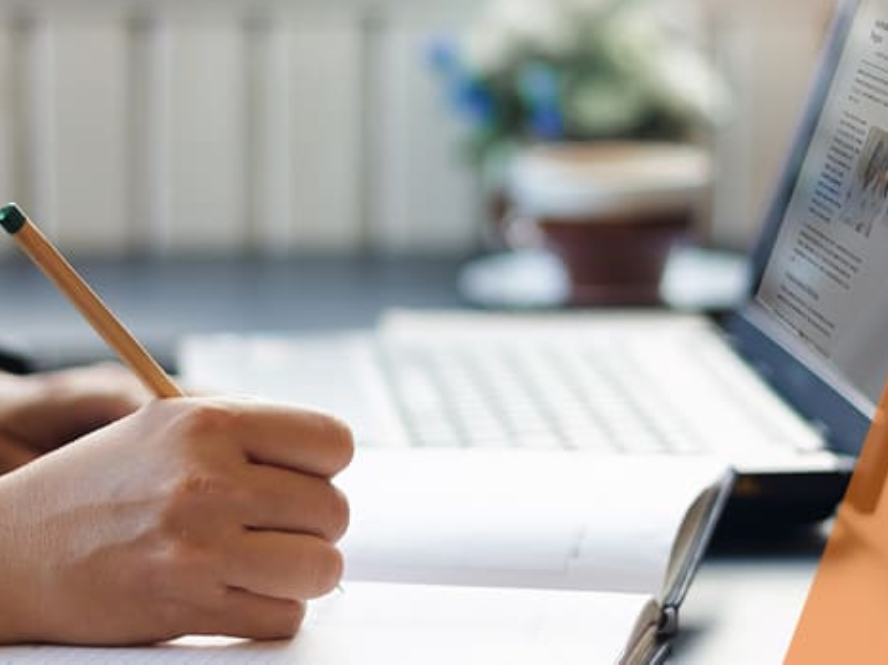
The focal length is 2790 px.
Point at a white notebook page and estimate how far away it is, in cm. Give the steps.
Position in the image: (518, 518)
Edges: (350, 518), (724, 472)
Apparent size = sqrt((724 - 350)^2 + (518 - 472)^2) = 377 px
Real size ≈ 14.0 cm
Depth = focal length * real size / apparent size = 2790 * 14.0 / 377 = 103.6 cm
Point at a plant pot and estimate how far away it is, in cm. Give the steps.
Position in the image: (610, 211)
Edges: (510, 203), (692, 218)
Apparent size = sqrt((692 - 510)^2 + (218 - 203)^2) = 183 px
Real size ≈ 11.0 cm
Depth = focal length * real size / apparent size = 2790 * 11.0 / 183 = 167.7 cm
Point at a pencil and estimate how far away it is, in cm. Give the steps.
Position in the image: (84, 300)
Edges: (2, 207), (174, 398)
Apparent size = sqrt((174 - 2)^2 + (398 - 207)^2) = 257 px
Real size ≈ 8.9 cm
Depth = focal length * real size / apparent size = 2790 * 8.9 / 257 = 96.6 cm
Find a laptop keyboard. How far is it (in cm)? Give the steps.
Position in the image: (585, 398)
Edges: (386, 379), (818, 436)
Apparent size = sqrt((818 - 386)^2 + (436 - 379)^2) = 436 px
Real size ≈ 19.6 cm
Depth = focal length * real size / apparent size = 2790 * 19.6 / 436 = 125.4 cm
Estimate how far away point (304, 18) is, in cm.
221.8
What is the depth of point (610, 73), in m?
1.80
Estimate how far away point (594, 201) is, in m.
1.68
